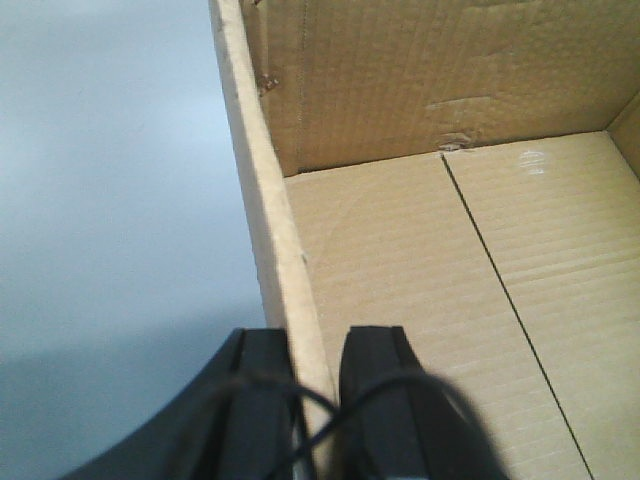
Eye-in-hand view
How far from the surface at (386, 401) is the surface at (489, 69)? 27.6cm.
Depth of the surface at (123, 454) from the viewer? 7.0cm.
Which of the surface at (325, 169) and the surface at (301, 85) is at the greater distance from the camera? The surface at (325, 169).
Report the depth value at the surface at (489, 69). 30.9cm.
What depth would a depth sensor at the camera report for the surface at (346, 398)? 9.2cm.
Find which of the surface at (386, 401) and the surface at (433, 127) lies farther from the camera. The surface at (433, 127).
